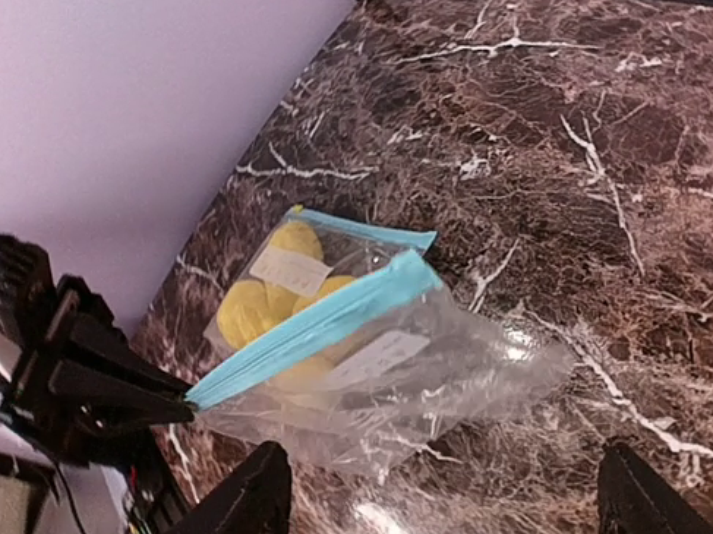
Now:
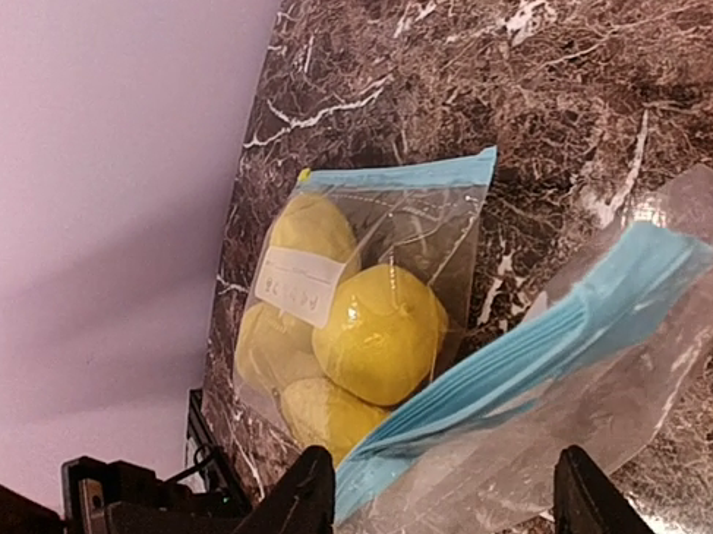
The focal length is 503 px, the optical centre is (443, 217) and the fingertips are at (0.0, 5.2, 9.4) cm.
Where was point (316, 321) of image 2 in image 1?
[306, 293]
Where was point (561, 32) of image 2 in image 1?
[489, 182]
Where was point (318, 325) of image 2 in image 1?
[306, 296]
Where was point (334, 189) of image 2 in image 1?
[323, 225]
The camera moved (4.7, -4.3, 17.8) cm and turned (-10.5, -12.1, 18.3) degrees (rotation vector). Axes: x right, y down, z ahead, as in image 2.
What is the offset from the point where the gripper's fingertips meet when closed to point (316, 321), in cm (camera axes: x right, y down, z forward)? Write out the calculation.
Same point in image 1: (306, 293)
Lens distortion: small
With the camera's turn undone = (306, 293) rotated by (10.5, 12.1, -18.3) degrees = (430, 221)
Disparity in x = 430 - 316 = 114 px
Pixels from centre = 430 - 443 = -13 px
Depth = (focal length · move right - pixels from centre · move ahead) / disparity = (503 · 4.7 - (-13) · 17.8) / 114 = (2364.1 - (-231.4)) / 114 = 2595.5 / 114 = 22.8 cm
Right of the camera ≈ -5.9 cm
Down from the camera ≈ 4.8 cm
Offset = (right, down, depth) - fingertips = (-5.9, 4.8, 22.8) - (0.0, 5.2, 9.4) = (-5.9, -0.4, 13.4) cm
Between the fingers? no
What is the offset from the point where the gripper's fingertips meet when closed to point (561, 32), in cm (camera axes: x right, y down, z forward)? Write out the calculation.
Same point in image 1: (489, 182)
Lens distortion: too large to triangulate
Depth by eye ≈ 23.2 cm
Right of the camera ≈ 5.8 cm
Down from the camera ≈ -9.1 cm
Offset = (right, down, depth) - fingertips = (5.8, -9.1, 23.2) - (0.0, 5.2, 9.4) = (5.8, -14.3, 13.8) cm
Between the fingers? no
